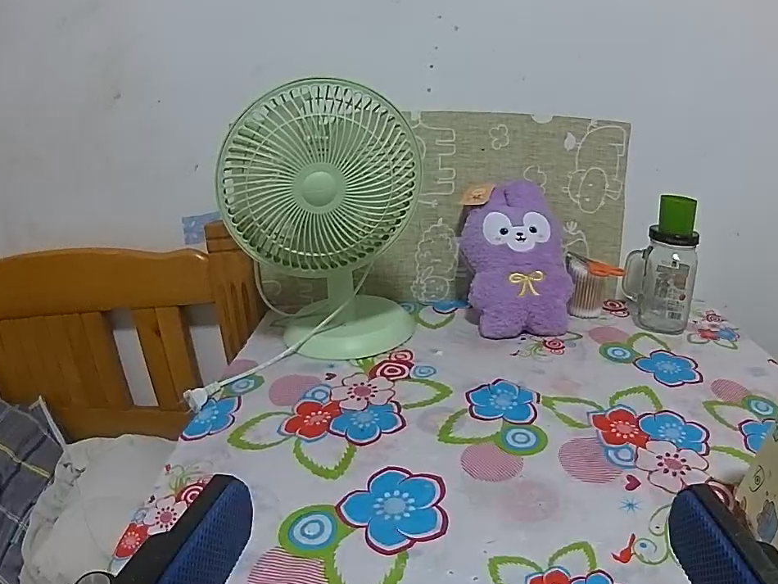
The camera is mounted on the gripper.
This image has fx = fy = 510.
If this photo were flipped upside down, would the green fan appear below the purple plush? yes
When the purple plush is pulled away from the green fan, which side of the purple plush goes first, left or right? right
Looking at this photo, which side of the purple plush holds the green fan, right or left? left
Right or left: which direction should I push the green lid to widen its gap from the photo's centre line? right
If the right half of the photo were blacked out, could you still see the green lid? no
